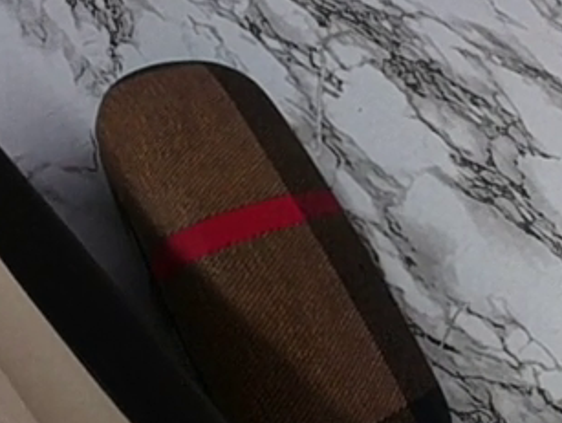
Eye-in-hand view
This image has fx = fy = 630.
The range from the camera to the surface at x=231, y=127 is 0.19 m.
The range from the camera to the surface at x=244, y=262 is 0.17 m.
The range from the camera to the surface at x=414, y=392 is 0.17 m.
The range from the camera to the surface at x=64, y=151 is 0.21 m.
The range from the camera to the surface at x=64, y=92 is 0.23 m.
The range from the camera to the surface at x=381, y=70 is 0.27 m.
